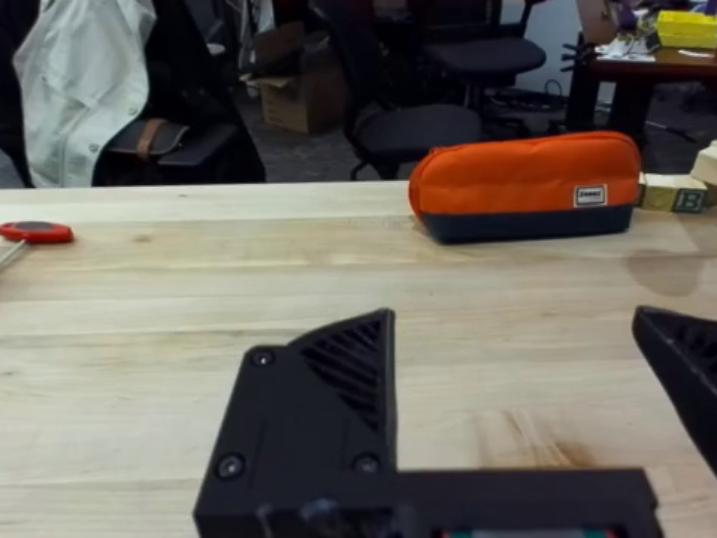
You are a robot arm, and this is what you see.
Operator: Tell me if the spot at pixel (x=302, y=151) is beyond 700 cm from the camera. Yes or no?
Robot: no
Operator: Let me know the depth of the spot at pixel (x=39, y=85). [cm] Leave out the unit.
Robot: 127.1
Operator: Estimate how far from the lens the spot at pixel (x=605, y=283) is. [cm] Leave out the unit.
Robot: 48.1
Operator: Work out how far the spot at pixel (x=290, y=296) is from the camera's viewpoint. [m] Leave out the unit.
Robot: 0.488
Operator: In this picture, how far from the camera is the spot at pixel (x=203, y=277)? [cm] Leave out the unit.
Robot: 51.7
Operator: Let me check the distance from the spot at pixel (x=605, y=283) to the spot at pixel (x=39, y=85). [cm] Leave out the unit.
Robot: 129.3
